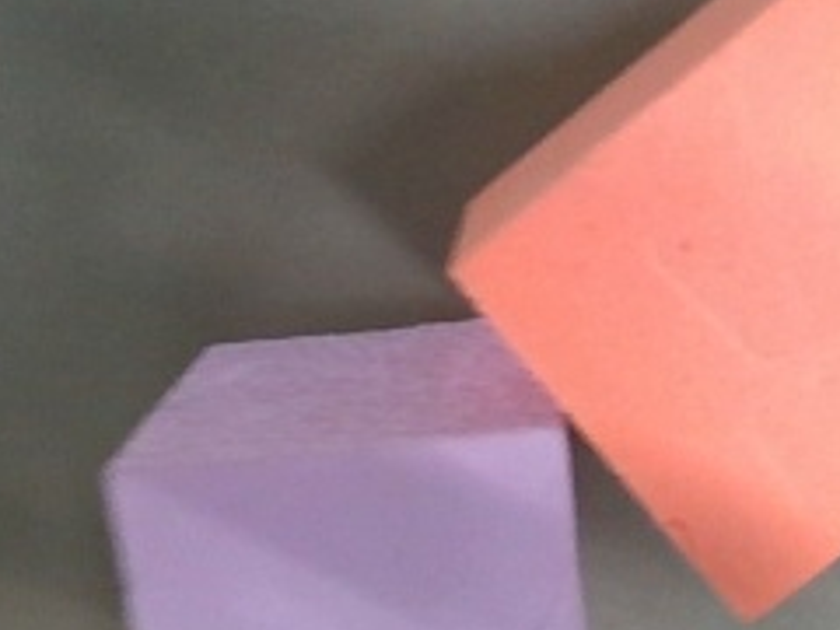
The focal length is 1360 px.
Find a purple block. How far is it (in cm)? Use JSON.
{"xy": [341, 505], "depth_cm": 16.9}
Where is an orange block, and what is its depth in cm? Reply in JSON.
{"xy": [785, 274], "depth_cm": 15.7}
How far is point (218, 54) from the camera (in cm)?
21.8
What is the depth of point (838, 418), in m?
0.16
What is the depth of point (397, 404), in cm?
18.2
